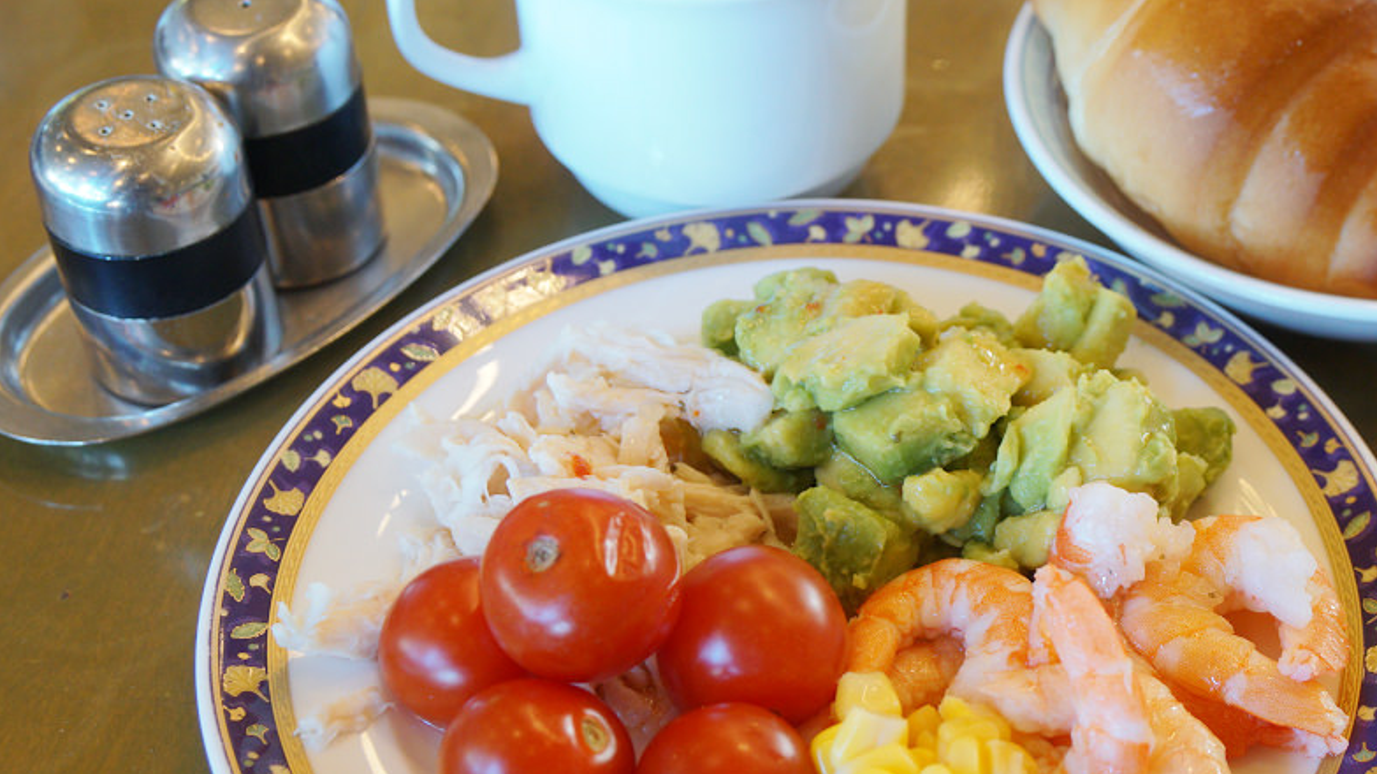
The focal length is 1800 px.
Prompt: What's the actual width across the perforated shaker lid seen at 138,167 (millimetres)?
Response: 40

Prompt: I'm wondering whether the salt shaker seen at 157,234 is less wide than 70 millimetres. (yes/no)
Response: Yes

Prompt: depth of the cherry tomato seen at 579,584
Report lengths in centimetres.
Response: 28.7

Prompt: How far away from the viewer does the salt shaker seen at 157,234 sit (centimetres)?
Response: 34.7

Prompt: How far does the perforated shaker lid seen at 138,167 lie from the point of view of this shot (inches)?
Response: 13.4

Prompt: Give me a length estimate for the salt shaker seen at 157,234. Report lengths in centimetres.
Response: 6.3

